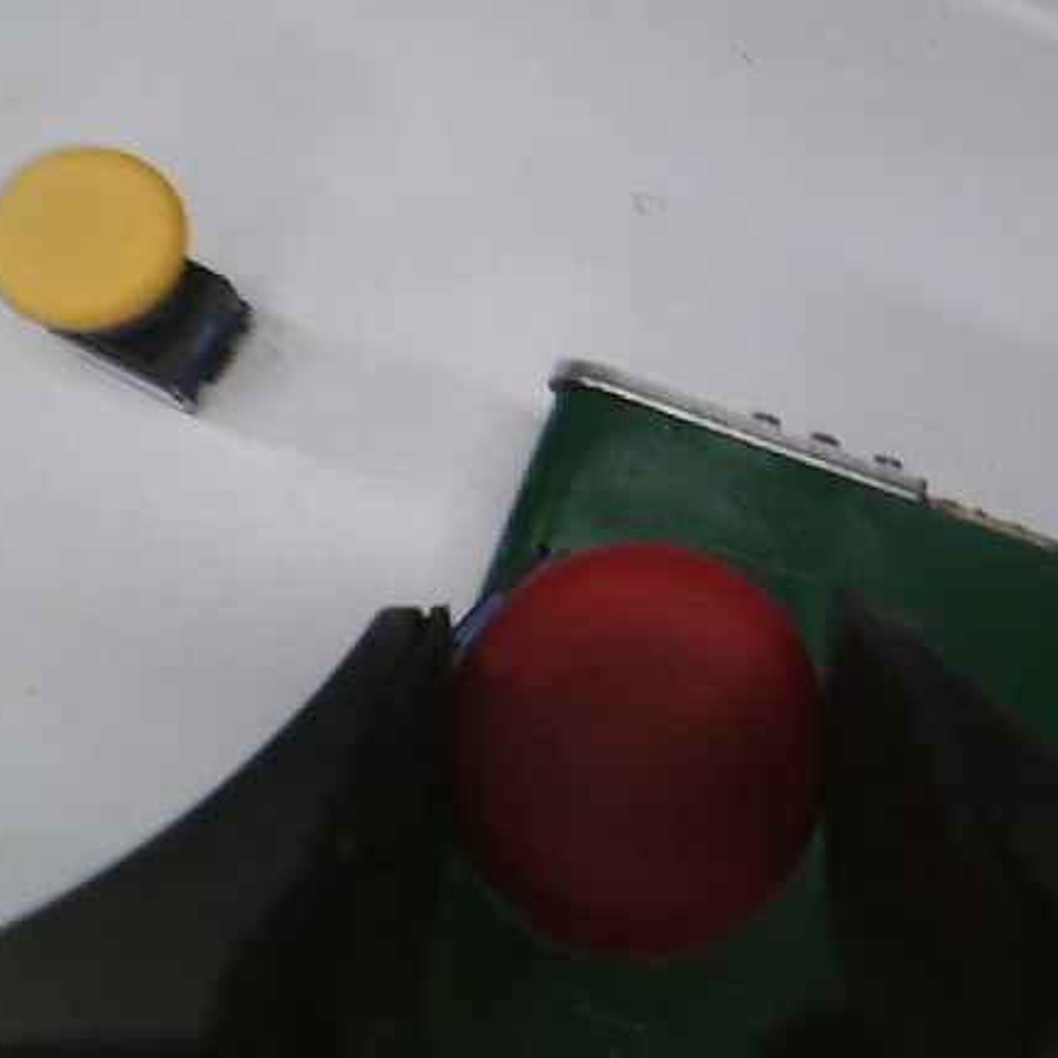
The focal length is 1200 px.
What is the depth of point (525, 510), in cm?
24.3
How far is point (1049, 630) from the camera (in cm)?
24.9
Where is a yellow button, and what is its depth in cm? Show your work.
Location: (86, 226)
Edge pixels: (84, 148), (84, 331)
Apparent span = 331 - 148 = 183 px
Physical span ≈ 3.7 cm
Depth = focal length · physical span / apparent span = 1200 · 3.7 / 183 = 24.3 cm
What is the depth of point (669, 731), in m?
0.11
